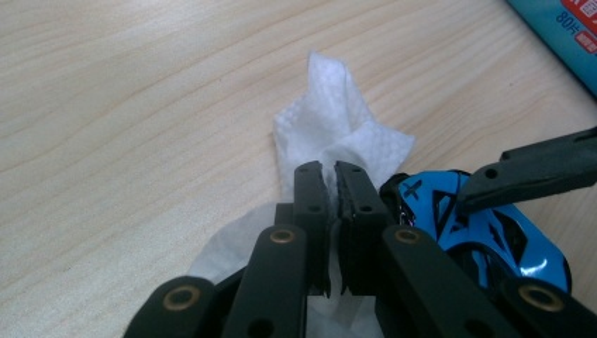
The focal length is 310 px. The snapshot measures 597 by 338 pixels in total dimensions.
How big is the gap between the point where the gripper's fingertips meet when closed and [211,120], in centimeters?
5.4

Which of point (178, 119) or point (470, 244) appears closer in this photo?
point (470, 244)

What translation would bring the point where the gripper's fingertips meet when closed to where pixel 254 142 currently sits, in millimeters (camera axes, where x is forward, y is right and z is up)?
(11, -28, 18)

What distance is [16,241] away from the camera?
9.6 centimetres

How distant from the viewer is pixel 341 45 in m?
0.153

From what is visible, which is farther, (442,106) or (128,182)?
(442,106)

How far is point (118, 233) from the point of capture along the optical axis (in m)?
0.102

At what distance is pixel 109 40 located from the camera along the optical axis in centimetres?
12.8

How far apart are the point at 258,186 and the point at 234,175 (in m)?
0.010

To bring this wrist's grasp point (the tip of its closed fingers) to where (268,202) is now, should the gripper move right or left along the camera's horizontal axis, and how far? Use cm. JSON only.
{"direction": "left", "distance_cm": 2.1}

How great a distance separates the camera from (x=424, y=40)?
0.168 meters

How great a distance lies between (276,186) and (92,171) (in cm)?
6.6

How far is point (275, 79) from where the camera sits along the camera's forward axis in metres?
0.138

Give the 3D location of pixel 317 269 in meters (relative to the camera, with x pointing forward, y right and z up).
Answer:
(0.075, 0.005, -0.025)

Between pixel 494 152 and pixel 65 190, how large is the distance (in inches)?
7.20

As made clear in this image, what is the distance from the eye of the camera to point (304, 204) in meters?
0.075

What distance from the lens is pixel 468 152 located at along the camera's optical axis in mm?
146

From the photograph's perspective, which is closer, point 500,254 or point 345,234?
point 345,234

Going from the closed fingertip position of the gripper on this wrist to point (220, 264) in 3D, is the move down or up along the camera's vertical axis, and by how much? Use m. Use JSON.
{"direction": "down", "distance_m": 0.021}

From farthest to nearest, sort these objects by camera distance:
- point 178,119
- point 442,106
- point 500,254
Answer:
point 442,106 → point 178,119 → point 500,254

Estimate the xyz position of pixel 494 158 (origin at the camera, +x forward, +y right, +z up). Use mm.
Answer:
(148, 96, 5)

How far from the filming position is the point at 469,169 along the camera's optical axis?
143 millimetres

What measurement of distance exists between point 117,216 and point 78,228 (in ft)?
0.040

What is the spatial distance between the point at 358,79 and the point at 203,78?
72mm

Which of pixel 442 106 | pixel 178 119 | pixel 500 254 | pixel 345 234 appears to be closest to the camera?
pixel 345 234

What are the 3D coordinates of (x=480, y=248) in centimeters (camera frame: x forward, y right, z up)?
(9.6, 5.7, -2.5)

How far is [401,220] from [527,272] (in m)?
0.044
